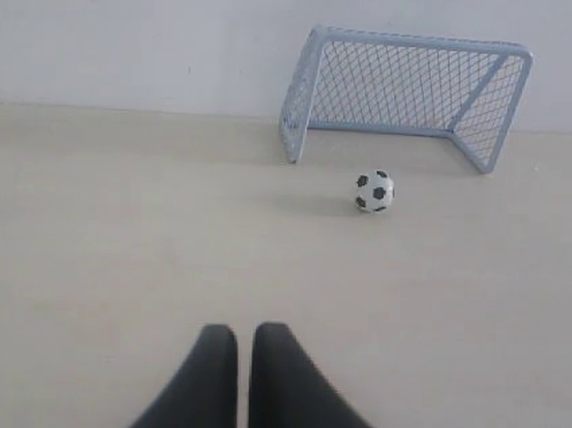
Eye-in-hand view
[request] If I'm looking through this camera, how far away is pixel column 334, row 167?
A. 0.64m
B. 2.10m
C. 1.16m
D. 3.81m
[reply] A
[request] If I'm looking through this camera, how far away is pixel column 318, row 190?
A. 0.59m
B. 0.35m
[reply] A
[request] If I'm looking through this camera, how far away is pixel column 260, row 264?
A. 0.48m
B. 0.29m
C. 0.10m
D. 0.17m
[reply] A
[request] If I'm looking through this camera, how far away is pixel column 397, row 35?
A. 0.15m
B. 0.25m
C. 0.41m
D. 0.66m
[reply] D
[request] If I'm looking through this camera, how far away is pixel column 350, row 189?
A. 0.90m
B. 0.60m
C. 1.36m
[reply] B
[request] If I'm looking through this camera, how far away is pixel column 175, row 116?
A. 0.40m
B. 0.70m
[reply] B
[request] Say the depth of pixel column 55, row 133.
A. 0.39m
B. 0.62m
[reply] B
